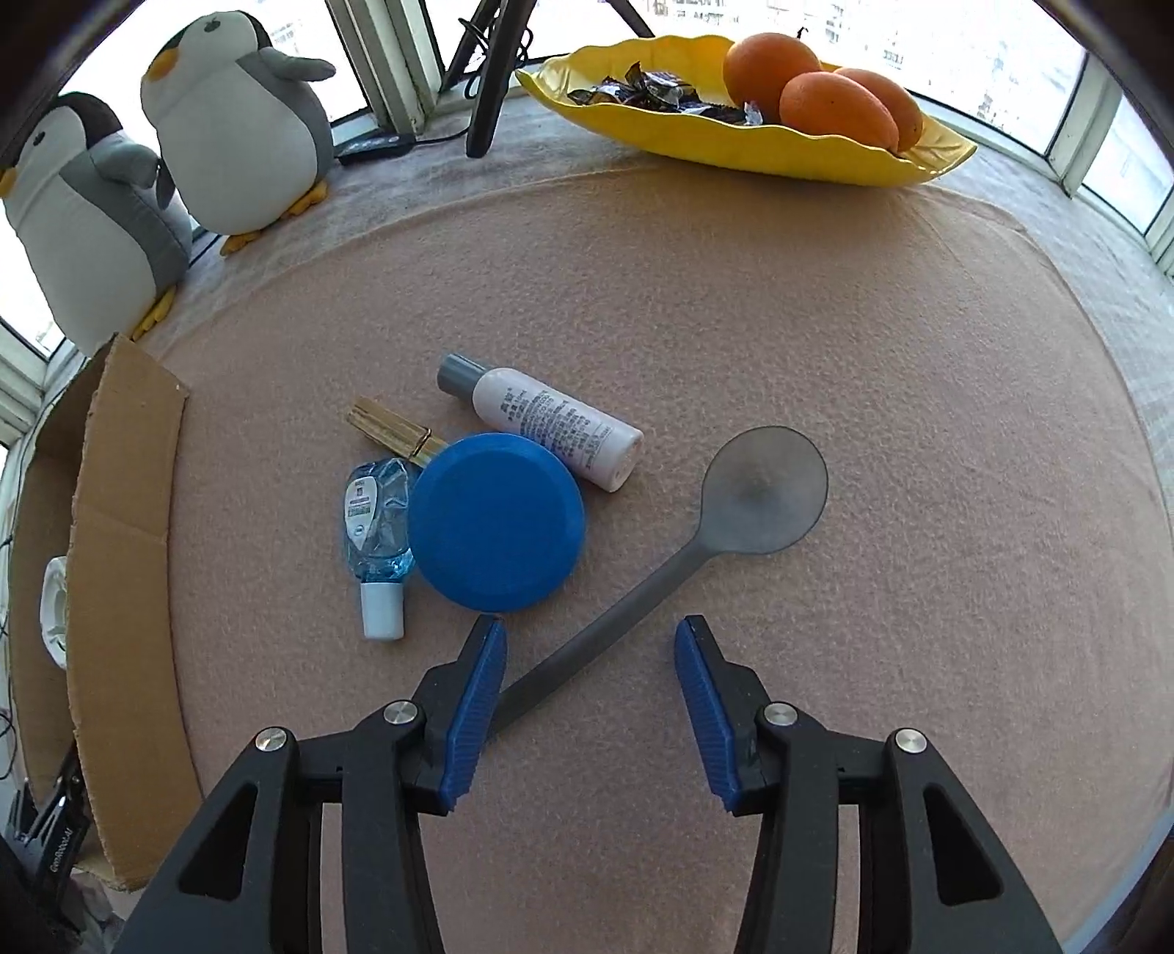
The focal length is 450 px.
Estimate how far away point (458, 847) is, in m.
0.106
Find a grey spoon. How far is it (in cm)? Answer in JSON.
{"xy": [764, 488], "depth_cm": 13.3}
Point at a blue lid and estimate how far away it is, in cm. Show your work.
Pixel: (495, 511)
Endpoints: (408, 522), (585, 522)
Size in pixels = 585 - 408 = 177 px
True size ~ 4.8 cm
Depth = focal length * true size / size in pixels = 450 * 4.8 / 177 = 12.2 cm
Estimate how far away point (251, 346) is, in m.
0.181
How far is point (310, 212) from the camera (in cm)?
22.5
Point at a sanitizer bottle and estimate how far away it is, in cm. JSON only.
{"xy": [381, 561], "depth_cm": 12.4}
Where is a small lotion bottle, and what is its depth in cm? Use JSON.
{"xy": [601, 448], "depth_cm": 12.2}
